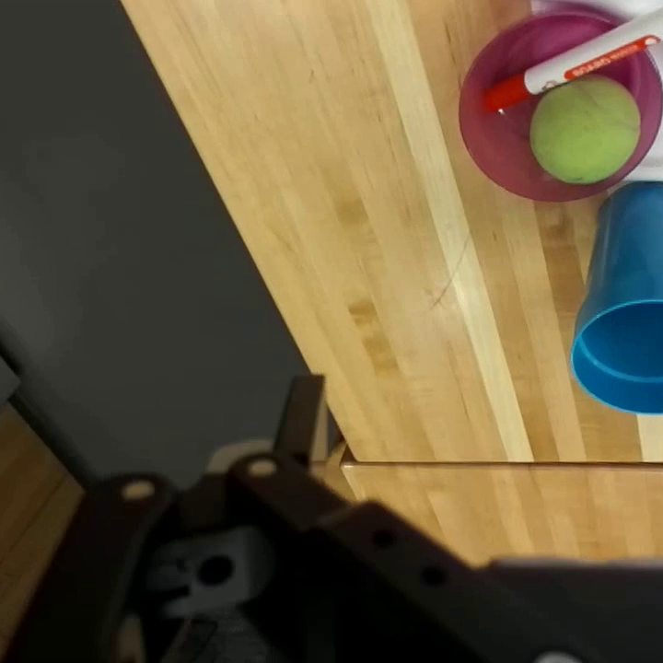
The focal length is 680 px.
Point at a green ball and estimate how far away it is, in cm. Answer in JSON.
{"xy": [585, 128], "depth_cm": 39.0}
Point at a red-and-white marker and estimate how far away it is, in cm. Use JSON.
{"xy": [593, 54], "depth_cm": 36.6}
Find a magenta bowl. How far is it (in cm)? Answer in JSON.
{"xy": [491, 138], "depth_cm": 44.5}
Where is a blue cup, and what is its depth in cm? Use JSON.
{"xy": [654, 266], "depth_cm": 38.6}
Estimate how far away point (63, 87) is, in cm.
161.5
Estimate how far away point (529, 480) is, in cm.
70.2
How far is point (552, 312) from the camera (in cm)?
55.9
